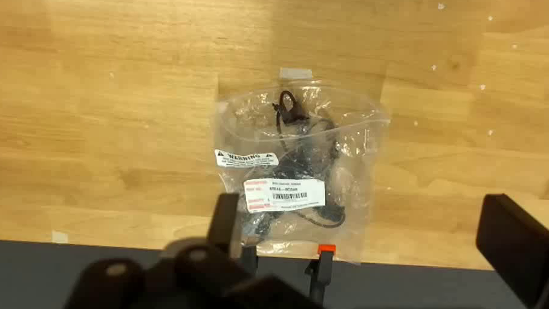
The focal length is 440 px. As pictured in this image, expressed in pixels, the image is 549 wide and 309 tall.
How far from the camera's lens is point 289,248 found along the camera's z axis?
2.245 feet

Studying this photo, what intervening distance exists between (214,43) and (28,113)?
0.855 ft

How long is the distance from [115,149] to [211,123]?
13.6cm

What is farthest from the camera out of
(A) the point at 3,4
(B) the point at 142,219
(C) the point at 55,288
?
(C) the point at 55,288

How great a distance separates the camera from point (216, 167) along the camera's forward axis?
614 millimetres

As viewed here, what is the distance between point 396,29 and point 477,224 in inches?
12.99

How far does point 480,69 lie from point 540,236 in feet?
1.550

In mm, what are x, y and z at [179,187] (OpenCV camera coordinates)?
(-134, 47, 630)

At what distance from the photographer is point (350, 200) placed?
639 mm

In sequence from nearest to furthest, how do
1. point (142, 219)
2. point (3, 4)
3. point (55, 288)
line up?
point (3, 4) → point (142, 219) → point (55, 288)

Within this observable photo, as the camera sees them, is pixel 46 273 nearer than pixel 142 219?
No

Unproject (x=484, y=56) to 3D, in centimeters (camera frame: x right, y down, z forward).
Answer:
(25.3, -11.8, 53.6)

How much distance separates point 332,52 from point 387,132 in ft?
0.432

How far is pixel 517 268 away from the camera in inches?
5.27

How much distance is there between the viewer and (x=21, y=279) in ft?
3.291

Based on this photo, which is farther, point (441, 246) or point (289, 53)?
point (441, 246)

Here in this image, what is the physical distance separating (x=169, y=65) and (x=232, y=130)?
0.369ft

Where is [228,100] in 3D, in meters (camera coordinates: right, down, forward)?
(-0.058, -0.069, 0.566)

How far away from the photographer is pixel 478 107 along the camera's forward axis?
56.8 cm

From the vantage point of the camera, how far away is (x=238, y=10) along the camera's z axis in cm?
51.3

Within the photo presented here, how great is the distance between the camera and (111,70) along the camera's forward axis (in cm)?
55.0

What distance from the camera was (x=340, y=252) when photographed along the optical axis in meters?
0.687
